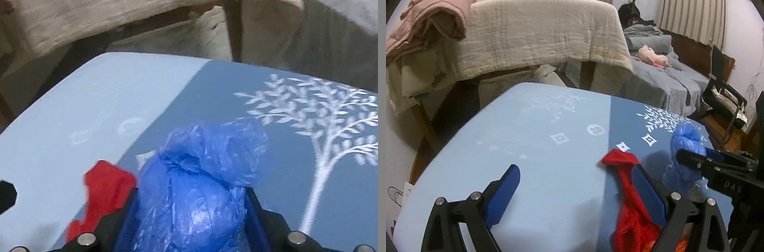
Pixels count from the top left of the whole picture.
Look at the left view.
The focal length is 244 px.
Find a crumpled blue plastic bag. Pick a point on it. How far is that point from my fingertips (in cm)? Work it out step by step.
Where the fingertips would meet: pixel (192, 197), depth ≈ 12.9 cm
Crumpled blue plastic bag: pixel (190, 216), depth ≈ 9.4 cm
Forward = object depth - fingertip depth = 9.4 - 12.9 = -3.5 cm
Right of the fingertips ≈ -0.1 cm
Down from the fingertips ≈ -0.2 cm
Distance = √(forward² + right² + down²) = √((-3.5)² + (-0.1)² + (-0.2)²) = 3.5 cm
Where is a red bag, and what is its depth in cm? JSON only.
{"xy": [107, 189], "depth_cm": 16.7}
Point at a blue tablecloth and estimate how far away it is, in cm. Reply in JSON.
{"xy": [368, 208], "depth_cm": 13.5}
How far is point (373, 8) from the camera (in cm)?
52.3
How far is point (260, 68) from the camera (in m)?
0.284
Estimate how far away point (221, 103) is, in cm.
25.3
